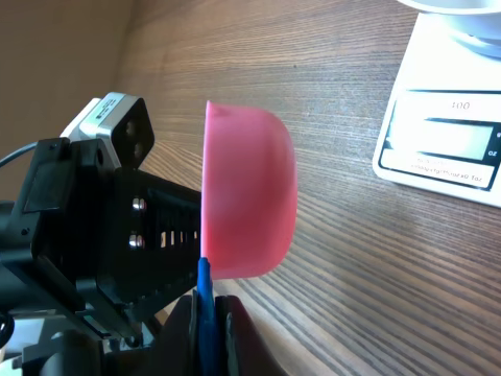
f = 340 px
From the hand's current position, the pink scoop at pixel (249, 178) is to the right.
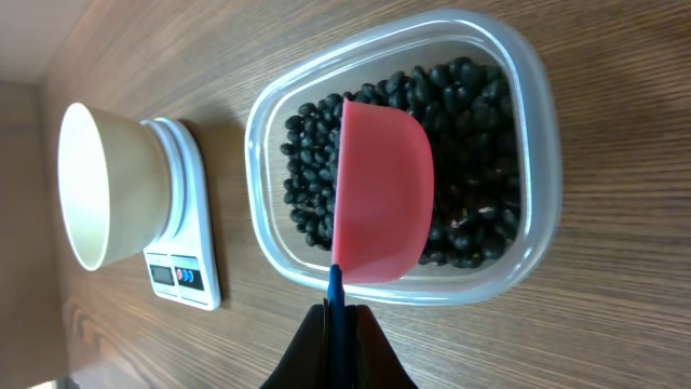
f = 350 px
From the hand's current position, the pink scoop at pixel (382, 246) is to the right.
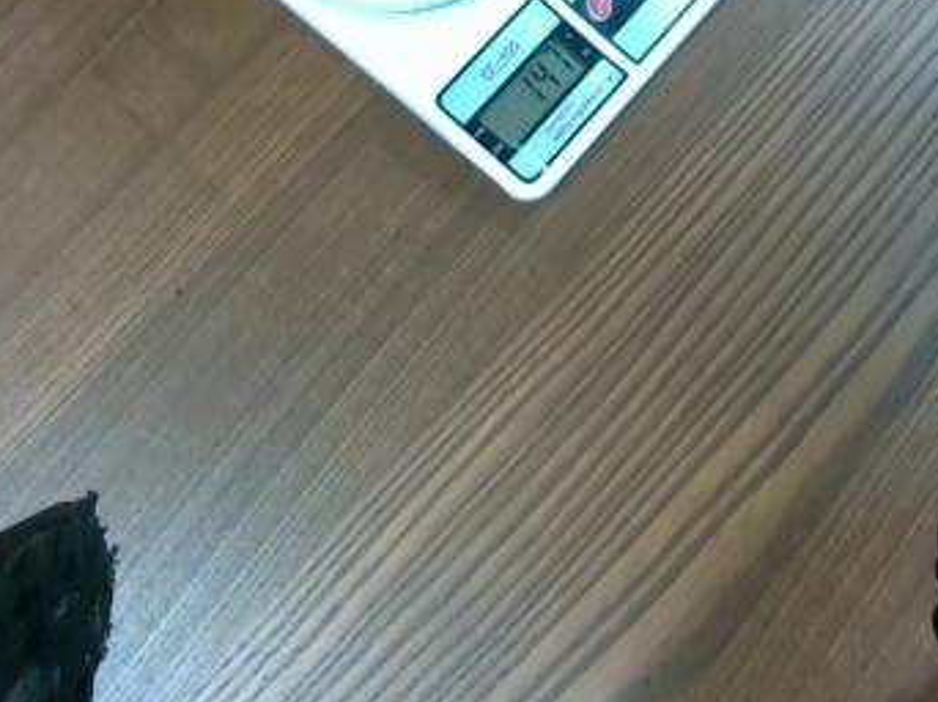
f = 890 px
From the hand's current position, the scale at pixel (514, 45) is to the left.
